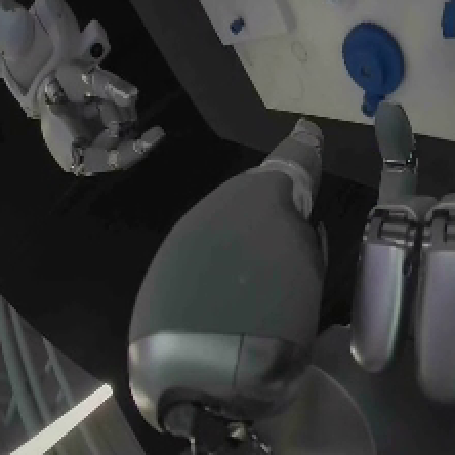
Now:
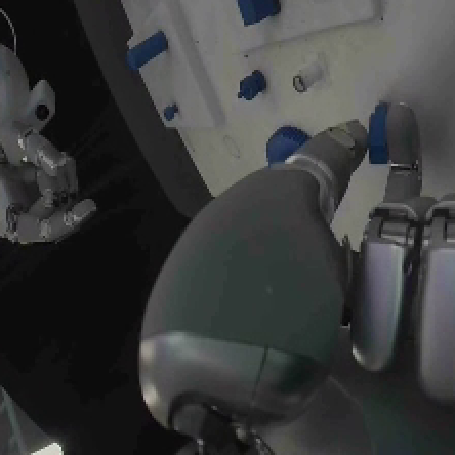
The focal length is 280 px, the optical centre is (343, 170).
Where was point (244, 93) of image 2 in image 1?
out of view
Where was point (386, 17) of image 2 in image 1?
out of view
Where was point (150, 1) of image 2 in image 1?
out of view
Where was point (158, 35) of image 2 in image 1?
out of view
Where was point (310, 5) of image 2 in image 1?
out of view
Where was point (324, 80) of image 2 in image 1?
out of view
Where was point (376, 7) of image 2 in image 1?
out of view
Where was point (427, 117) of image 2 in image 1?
out of view
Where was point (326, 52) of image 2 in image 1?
out of view
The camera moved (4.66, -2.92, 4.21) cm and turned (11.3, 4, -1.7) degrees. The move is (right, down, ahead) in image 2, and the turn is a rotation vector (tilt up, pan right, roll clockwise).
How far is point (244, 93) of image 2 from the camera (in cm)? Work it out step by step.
In image 1: out of view, so can't triangulate
Depth ~ 18.7 cm
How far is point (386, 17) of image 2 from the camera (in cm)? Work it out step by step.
In image 1: out of view, so can't triangulate
Depth ~ 12.2 cm
